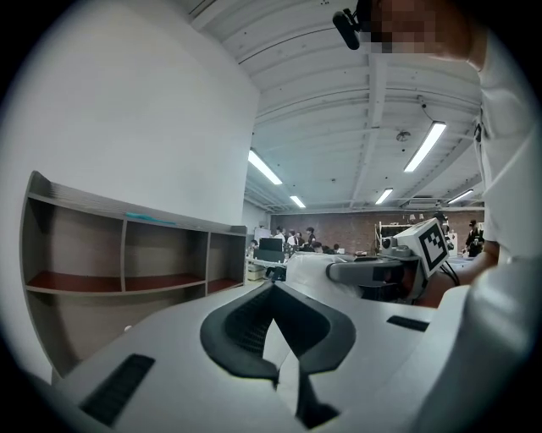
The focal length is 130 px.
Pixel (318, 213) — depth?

approximately 4.85 m

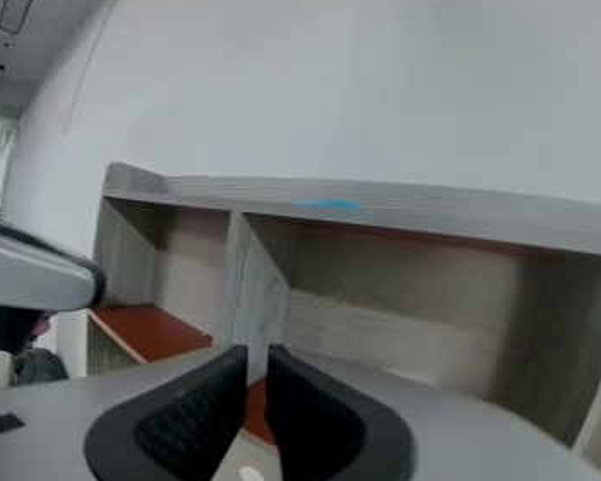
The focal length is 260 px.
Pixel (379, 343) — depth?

approximately 0.31 m

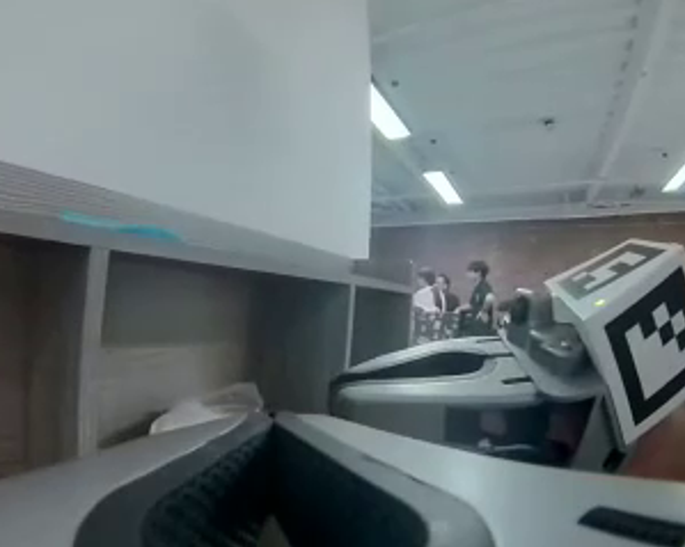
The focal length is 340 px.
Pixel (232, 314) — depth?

approximately 0.44 m

